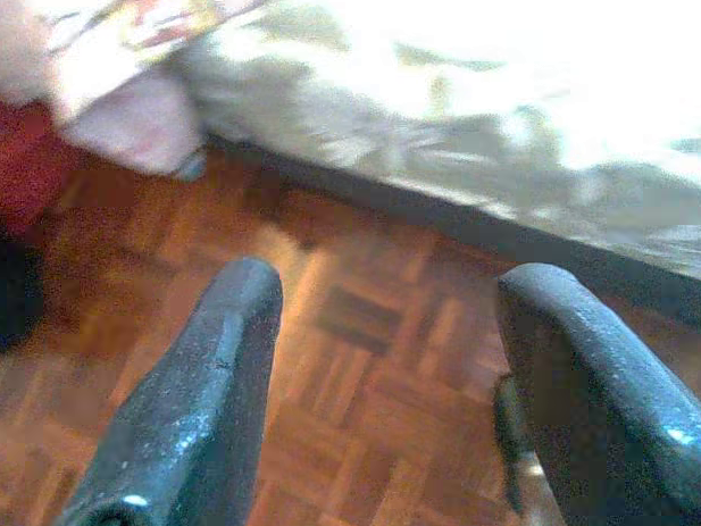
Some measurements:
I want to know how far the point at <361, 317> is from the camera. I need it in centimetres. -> 73.2 centimetres
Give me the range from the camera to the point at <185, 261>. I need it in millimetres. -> 798 millimetres
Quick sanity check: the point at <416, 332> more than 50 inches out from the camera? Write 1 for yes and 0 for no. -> 0
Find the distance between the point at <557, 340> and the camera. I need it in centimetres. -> 7.5 centimetres
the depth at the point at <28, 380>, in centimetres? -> 81.6 centimetres
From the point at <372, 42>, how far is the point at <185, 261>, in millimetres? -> 572 millimetres
